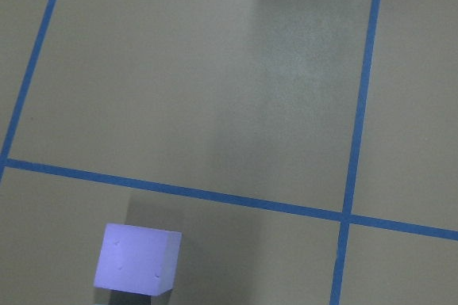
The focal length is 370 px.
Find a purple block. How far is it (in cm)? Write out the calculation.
Location: (138, 257)
Edges: (100, 254), (175, 265)
Apparent size = √((175 − 100)² + (265 − 254)²) = 76 px
Physical size ≈ 7.6 cm
Depth = focal length × physical size ÷ apparent size = 370 × 7.6 ÷ 76 = 37.0 cm
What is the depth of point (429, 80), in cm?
42.9
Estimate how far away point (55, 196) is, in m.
0.419
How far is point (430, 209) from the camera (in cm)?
40.3
